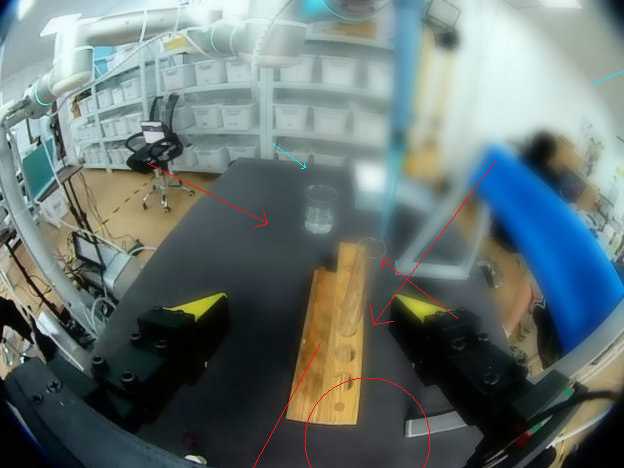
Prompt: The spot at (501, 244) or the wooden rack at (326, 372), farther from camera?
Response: spot at (501, 244)

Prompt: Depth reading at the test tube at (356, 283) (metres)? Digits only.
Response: 0.172

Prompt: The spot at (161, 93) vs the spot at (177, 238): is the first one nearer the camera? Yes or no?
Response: no

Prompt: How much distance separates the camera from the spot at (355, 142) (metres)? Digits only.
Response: 1.762

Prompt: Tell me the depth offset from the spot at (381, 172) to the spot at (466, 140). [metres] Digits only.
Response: 1.406

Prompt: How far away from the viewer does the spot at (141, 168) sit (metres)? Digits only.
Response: 1.395

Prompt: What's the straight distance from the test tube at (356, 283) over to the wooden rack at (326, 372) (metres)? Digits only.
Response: 0.098

